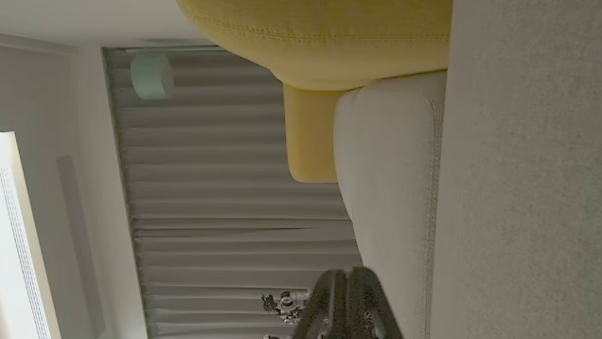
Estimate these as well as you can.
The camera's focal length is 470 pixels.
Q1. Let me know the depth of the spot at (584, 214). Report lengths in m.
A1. 0.184 m

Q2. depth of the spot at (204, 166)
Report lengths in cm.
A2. 398.0 cm

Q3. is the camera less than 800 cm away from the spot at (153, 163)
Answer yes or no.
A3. Yes

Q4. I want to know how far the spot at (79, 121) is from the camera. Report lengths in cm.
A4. 395.4 cm

